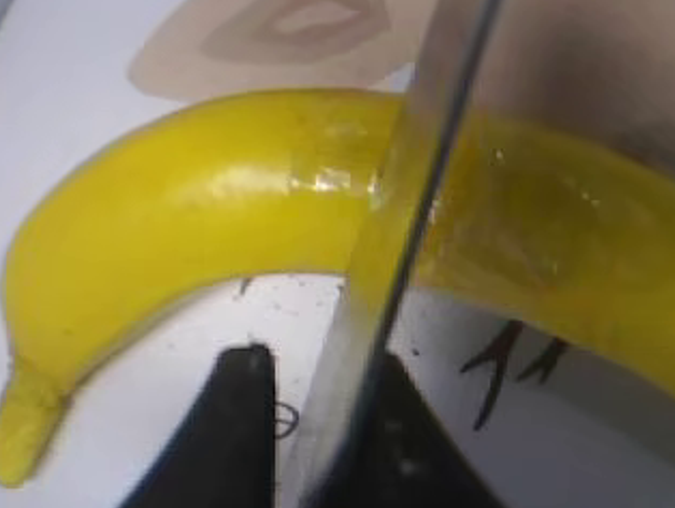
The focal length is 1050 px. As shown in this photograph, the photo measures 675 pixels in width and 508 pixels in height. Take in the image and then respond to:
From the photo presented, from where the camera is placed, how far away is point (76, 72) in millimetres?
216

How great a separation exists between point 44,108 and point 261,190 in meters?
0.06

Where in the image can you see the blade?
[465, 54]

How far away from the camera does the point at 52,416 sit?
209mm

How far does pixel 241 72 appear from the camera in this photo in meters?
0.21

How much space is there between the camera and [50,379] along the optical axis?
20.3 cm

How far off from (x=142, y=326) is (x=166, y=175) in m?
0.03

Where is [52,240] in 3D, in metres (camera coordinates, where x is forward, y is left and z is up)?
(0.190, 0.052, 0.002)

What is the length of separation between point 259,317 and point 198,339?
0.043 feet

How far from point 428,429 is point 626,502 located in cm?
11.8

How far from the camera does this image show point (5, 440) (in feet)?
0.68

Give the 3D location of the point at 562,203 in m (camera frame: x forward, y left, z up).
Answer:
(0.171, -0.036, 0.008)

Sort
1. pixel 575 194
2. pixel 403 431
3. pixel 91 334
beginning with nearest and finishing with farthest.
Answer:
pixel 403 431 → pixel 575 194 → pixel 91 334

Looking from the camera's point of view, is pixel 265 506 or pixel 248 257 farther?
pixel 248 257

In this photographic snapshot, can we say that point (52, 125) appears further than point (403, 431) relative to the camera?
Yes

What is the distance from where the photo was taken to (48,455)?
21.7cm

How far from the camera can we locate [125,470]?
0.21 metres

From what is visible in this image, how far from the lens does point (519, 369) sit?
207 millimetres

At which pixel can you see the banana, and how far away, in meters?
(626, 259), 0.171 meters
